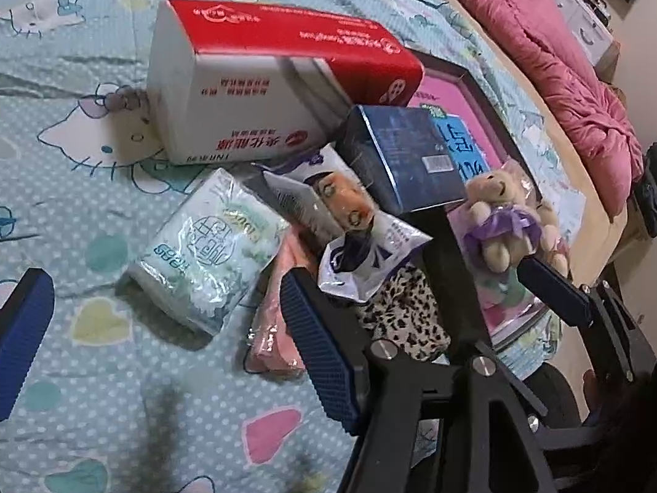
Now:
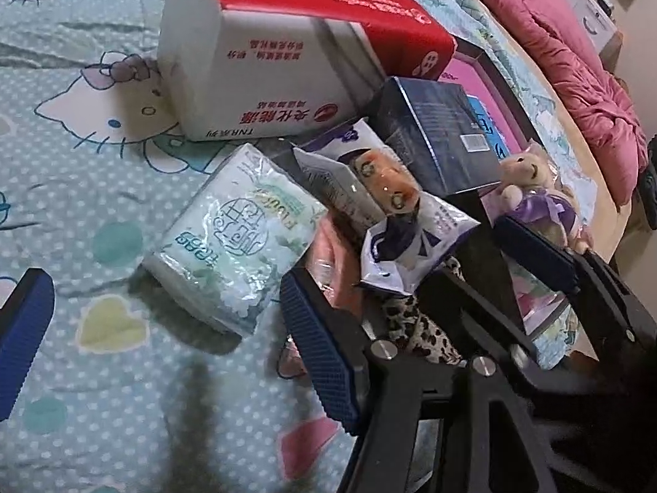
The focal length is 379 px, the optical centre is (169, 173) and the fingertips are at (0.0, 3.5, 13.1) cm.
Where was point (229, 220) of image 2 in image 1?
[200, 235]
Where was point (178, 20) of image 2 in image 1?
[161, 58]
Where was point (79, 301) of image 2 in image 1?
[73, 302]
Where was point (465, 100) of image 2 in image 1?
[431, 123]
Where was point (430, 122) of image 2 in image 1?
[391, 146]
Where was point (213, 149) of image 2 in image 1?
[193, 172]
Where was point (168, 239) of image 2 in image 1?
[148, 250]
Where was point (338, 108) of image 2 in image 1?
[307, 134]
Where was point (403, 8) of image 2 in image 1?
[372, 40]
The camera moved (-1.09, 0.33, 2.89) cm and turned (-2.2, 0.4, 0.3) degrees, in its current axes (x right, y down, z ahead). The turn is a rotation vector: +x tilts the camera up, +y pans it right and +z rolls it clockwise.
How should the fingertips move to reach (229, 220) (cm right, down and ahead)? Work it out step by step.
Match in image 1: (200, 235)
Lens distortion: small
Corrected for the turn = (200, 235) rotated by (2.2, -0.4, -0.3) degrees = (197, 220)
Disparity in x = 197 - 229 = -32 px
Pixels from centre = 197 - 169 = 28 px
Depth = (focal length * move right - pixels from centre * move ahead) / disparity = (379 * (-1.09) - 28 * 2.89) / (-32) = (-413.11 - 80.92) / (-32) = -494.03 / (-32) = 15.4 cm
Right of the camera = (x - centre x) * depth / focal length = (229 - 169) * 15.4 / 379 = 2.4 cm
Down from the camera = (y - centre y) * depth / focal length = (220 - 173) * 15.4 / 379 = 1.9 cm
From the fingertips = (right, down, depth) - fingertips = (2.4, 1.9, 15.4) - (0.0, 3.5, 13.1) = (2.4, -1.6, 2.3) cm
Between the fingers? no
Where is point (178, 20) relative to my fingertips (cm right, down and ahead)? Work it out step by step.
Match in image 1: (161, 58)
Lens distortion: too large to triangulate
Depth by eye: about 19.0 cm
Right of the camera: about 0.4 cm
Down from the camera: about -8.2 cm
From the fingertips = (right, down, depth) - fingertips = (0.4, -8.2, 19.0) - (0.0, 3.5, 13.1) = (0.4, -11.7, 5.9) cm
Between the fingers? no
